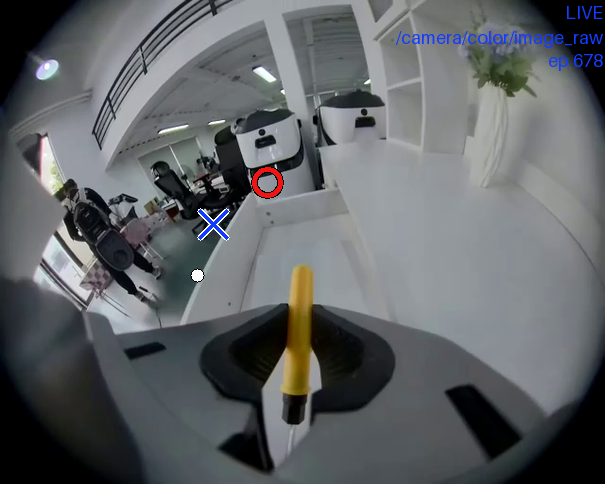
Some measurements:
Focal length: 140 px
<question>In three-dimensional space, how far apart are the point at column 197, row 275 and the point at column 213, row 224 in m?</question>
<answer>Approx. 1.02 metres.</answer>
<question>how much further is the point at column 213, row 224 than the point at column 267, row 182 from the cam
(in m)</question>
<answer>Approx. 0.86 metres.</answer>
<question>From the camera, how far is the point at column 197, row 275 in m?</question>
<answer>Approx. 1.29 metres.</answer>
